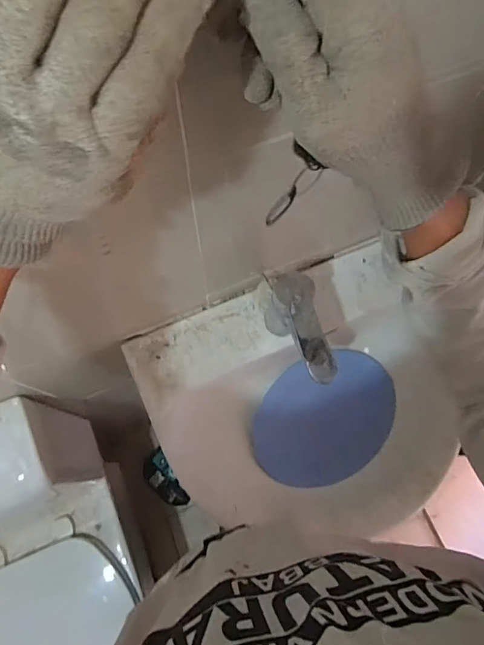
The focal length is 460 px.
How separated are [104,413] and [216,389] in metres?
0.79

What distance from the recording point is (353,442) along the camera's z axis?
2.511 ft

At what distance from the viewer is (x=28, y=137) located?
0.569 ft

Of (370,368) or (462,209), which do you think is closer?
(462,209)

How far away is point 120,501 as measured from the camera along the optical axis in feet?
4.44

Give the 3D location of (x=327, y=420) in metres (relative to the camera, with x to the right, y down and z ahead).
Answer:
(0.144, 0.165, 0.775)

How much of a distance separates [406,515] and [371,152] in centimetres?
50.5

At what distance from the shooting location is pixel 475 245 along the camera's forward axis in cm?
28.6

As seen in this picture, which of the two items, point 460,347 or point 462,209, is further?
point 460,347

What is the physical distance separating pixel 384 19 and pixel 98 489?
1013mm

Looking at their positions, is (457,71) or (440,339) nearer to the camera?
(440,339)

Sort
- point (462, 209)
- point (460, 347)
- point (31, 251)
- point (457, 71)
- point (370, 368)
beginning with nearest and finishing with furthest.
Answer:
1. point (31, 251)
2. point (462, 209)
3. point (460, 347)
4. point (457, 71)
5. point (370, 368)

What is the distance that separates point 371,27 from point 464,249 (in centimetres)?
14.5

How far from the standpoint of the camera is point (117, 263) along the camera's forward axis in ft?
2.24

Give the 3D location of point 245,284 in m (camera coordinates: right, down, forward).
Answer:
(0.006, -0.057, 0.700)

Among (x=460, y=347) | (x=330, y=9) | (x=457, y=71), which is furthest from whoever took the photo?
(x=457, y=71)

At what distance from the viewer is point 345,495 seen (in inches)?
26.18

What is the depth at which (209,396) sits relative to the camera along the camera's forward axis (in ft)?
2.23

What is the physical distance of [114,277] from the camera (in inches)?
27.13

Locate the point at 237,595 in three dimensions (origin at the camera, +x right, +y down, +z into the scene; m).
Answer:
(-0.003, 0.195, 0.330)

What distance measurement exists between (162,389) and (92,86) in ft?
1.76

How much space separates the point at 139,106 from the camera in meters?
0.18

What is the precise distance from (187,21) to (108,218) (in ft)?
1.69
